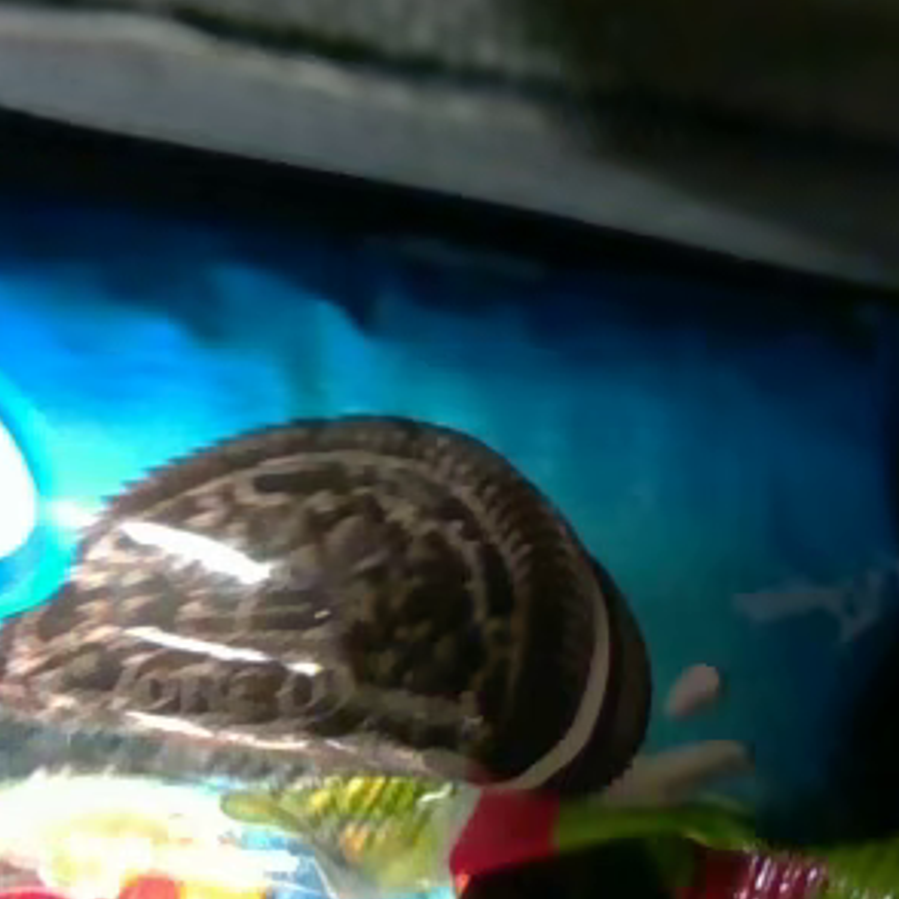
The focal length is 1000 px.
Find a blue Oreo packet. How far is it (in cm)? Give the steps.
Pixel: (347, 597)
Edge pixels: (221, 730), (289, 221)
Size in the image = sqrt((289 - 221)^2 + (730 - 221)^2) = 514 px
Actual size ≈ 3.6 cm
Depth = focal length * actual size / size in the image = 1000 * 3.6 / 514 = 7.0 cm
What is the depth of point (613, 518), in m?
0.075
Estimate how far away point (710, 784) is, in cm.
8.1
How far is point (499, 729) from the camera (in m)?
0.072
